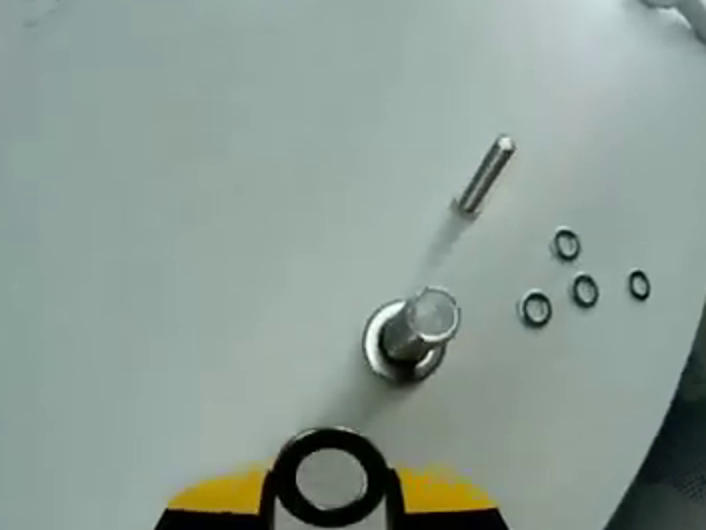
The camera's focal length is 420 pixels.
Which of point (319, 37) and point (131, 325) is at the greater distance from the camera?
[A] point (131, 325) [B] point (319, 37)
B
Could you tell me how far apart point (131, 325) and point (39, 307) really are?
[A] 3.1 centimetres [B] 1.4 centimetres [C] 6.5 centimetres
C
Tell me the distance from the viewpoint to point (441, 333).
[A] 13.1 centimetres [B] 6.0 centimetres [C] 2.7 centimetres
A
